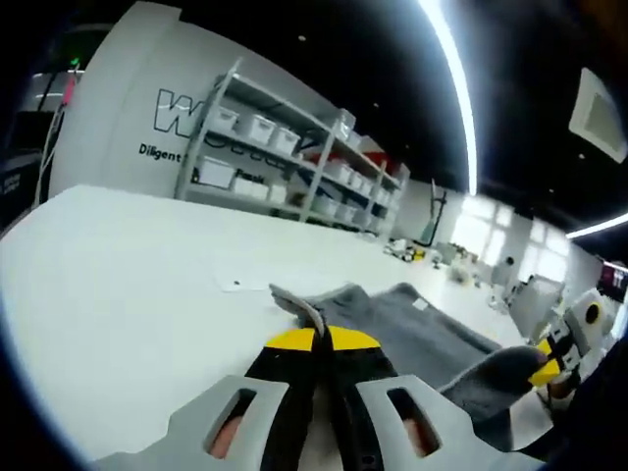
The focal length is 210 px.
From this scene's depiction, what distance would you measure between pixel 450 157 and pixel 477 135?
47.31 inches

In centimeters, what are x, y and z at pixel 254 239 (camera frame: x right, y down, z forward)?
(-17.6, 1.4, 56.1)

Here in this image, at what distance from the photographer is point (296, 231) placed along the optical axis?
0.895 metres

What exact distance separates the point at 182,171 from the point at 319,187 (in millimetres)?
2332

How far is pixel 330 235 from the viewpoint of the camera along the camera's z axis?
1.049 metres

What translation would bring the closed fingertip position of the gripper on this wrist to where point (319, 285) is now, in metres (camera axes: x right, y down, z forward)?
(0.006, 0.051, 0.287)

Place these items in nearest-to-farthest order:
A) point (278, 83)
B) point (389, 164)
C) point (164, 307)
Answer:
point (164, 307), point (278, 83), point (389, 164)

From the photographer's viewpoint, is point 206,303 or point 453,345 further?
point 453,345

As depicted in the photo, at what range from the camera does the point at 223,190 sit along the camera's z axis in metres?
1.975

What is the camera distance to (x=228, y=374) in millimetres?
138

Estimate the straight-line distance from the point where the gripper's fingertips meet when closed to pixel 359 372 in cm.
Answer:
6.3

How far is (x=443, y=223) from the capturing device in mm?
5307

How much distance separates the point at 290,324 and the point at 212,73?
9.056ft

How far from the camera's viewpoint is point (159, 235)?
0.338 m

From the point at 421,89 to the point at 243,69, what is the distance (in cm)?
235.5

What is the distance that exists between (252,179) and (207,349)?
9.111 feet

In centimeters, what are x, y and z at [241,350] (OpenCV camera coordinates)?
(-7.6, 11.6, 17.5)

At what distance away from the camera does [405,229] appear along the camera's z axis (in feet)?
18.259

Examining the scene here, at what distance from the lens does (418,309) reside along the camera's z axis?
417mm

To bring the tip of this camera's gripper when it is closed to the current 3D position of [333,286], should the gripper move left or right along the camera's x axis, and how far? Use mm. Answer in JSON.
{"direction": "right", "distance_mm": 35}

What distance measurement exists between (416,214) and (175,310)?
6.051 meters

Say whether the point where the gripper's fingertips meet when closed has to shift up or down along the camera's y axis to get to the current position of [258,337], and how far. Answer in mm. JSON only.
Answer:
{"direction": "down", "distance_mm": 63}

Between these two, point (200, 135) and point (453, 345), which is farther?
point (200, 135)

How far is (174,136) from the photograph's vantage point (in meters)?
1.729

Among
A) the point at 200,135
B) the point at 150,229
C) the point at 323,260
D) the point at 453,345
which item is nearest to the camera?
the point at 453,345

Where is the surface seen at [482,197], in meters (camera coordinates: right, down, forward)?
(4.693, -1.057, 4.504)

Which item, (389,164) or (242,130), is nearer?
(242,130)
